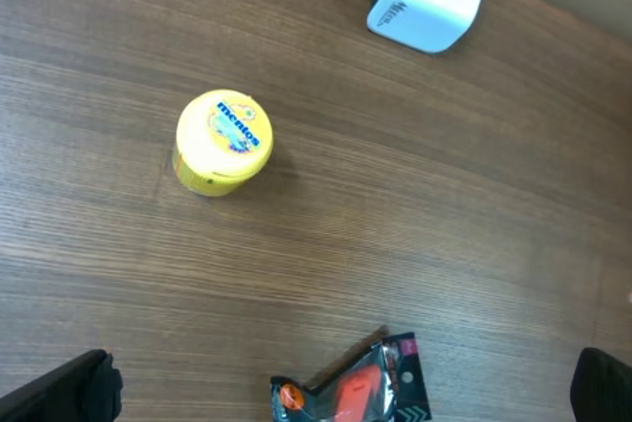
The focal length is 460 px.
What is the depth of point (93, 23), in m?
0.335
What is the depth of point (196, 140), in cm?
26.2
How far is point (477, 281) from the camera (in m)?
0.451
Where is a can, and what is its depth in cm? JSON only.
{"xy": [224, 129], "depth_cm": 26.5}
